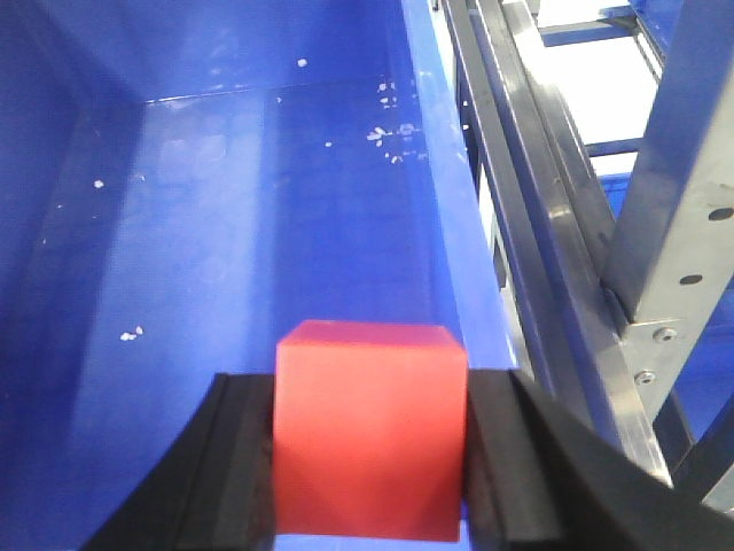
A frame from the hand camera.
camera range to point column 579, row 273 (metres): 0.396
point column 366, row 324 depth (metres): 0.124
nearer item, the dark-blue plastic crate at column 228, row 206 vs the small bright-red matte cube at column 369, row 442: small bright-red matte cube
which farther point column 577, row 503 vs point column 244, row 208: point column 244, row 208
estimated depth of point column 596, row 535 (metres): 0.067
